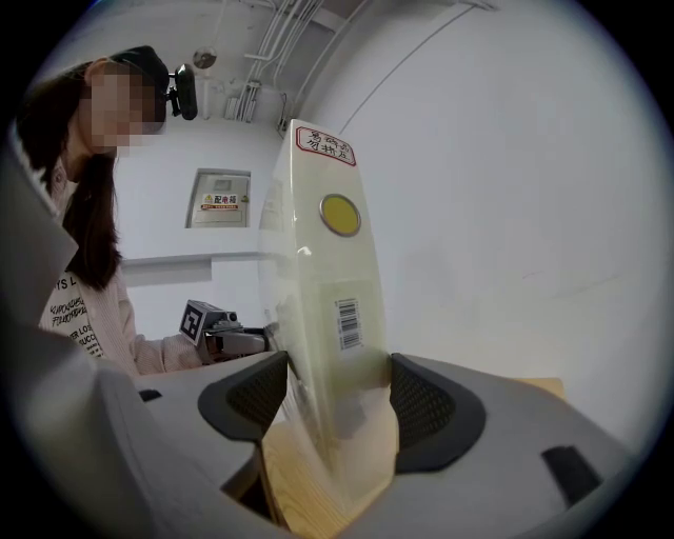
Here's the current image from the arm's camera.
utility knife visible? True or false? False.
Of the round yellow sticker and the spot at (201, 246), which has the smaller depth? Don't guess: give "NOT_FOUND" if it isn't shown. The round yellow sticker is closest.
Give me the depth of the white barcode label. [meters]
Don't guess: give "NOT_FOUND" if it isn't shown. The camera is 0.081 metres from the white barcode label.
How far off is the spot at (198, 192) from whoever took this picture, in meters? It's about 0.860 metres away.
